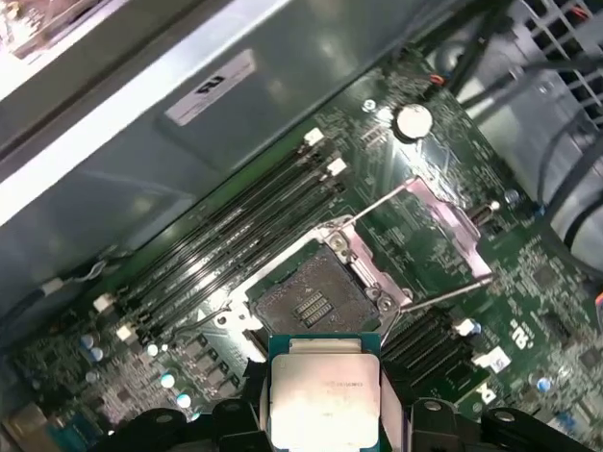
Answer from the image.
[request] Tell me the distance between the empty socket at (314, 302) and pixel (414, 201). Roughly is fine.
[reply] 8cm
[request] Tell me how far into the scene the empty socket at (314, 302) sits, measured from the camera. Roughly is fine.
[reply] 22cm
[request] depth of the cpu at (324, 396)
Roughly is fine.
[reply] 15cm
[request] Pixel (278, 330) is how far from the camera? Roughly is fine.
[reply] 22cm
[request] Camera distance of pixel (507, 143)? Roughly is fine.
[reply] 24cm
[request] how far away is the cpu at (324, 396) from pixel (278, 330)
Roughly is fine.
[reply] 8cm
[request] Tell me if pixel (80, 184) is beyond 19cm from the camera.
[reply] No
